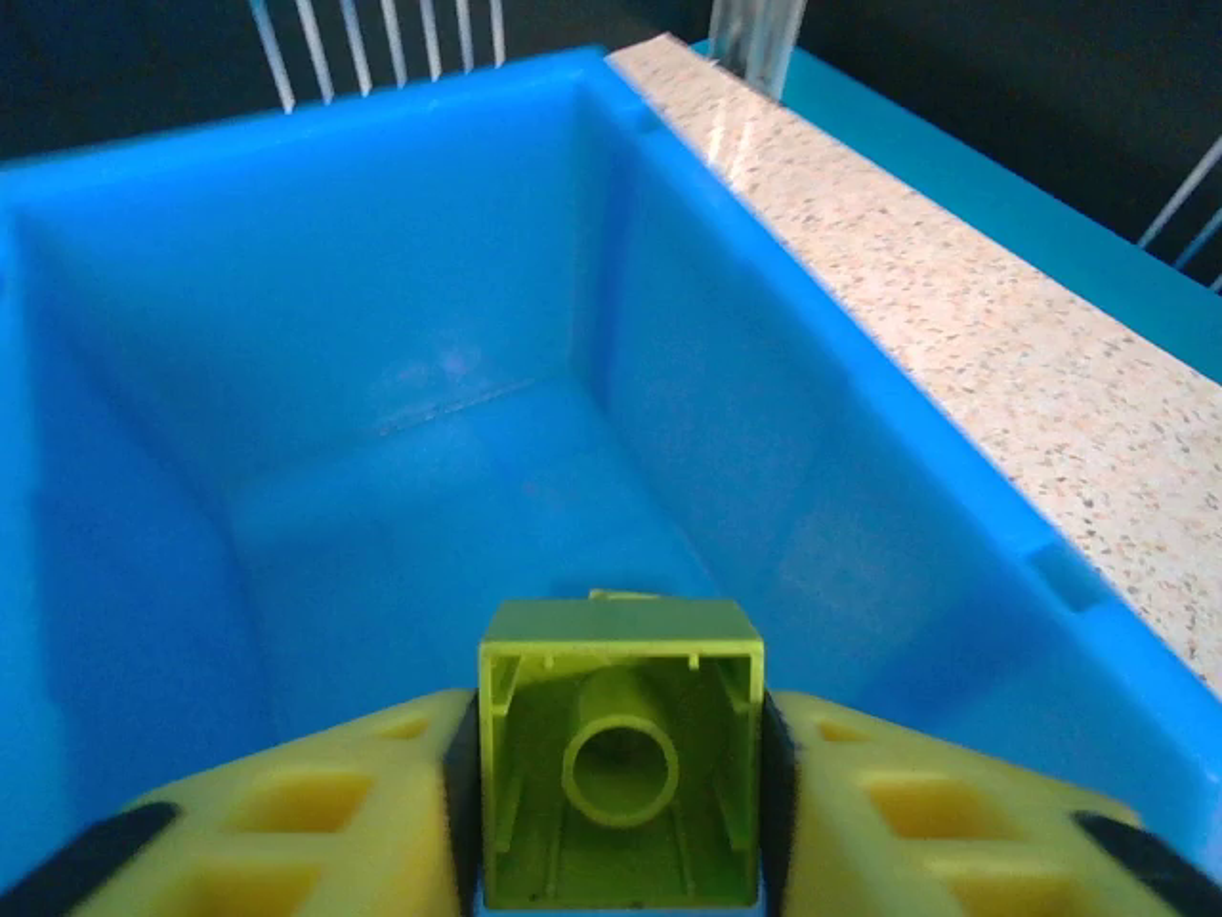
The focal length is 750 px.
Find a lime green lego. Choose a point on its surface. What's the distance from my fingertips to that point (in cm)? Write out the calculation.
Where the fingertips would meet: at (621, 730), depth: about 9.3 cm
Lime green lego: at (621, 660), depth: about 9.3 cm
Forward = object depth - fingertip depth = 9.3 - 9.3 = 0.0 cm
Right of the fingertips: about 0.0 cm
Down from the fingertips: about -0.9 cm
Straight-line distance = sqrt(forward^2 + right^2 + down^2) = sqrt(0.0^2 + 0.0^2 + (-0.9)^2) = 0.9 cm
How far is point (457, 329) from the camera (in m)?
0.235
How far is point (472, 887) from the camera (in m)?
0.085
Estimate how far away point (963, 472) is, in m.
0.124
